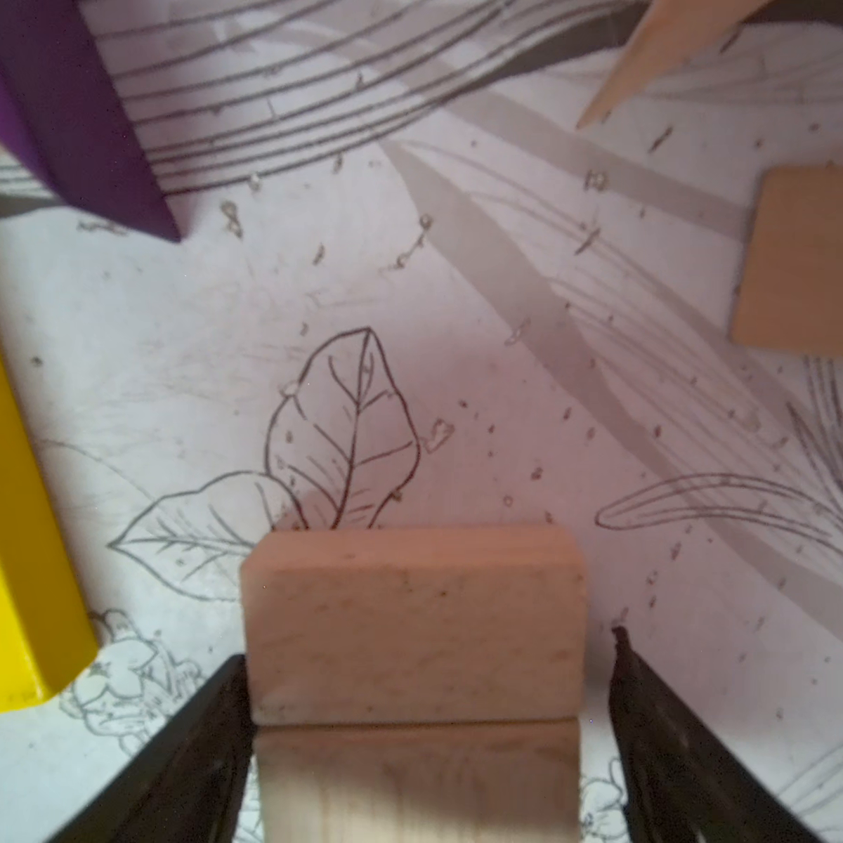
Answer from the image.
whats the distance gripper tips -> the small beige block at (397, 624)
Approx. 2 cm.

